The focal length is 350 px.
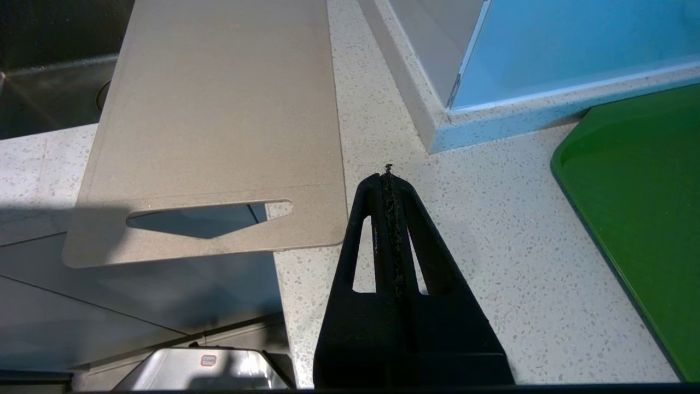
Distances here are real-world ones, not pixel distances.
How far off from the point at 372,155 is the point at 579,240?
0.694 feet

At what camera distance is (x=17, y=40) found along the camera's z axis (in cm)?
65.4

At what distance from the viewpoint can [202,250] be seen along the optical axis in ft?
1.016

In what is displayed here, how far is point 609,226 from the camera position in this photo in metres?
0.332

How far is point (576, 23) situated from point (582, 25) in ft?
0.033

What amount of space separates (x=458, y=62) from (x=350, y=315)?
269mm

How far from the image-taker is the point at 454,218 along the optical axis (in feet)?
1.094

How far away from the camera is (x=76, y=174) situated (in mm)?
352

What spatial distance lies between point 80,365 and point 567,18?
1.356m

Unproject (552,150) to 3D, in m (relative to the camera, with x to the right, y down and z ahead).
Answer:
(0.213, -0.052, 0.374)

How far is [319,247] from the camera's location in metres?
0.319

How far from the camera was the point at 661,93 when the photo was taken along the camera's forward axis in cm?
38.2

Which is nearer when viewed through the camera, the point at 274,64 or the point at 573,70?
the point at 573,70

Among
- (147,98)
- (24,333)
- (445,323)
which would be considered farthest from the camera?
(24,333)

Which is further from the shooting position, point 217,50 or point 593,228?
point 217,50

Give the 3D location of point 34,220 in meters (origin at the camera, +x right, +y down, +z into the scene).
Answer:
(-0.306, 0.021, 0.337)

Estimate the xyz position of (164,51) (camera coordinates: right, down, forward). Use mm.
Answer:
(-229, -179, 427)

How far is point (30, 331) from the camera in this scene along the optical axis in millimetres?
644

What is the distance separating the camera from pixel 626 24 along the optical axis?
296 mm

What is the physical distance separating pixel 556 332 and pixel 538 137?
0.203m

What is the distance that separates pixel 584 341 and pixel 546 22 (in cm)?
25.5

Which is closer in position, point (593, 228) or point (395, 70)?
point (593, 228)

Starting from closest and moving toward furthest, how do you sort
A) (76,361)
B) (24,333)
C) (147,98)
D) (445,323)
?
1. (445,323)
2. (147,98)
3. (24,333)
4. (76,361)
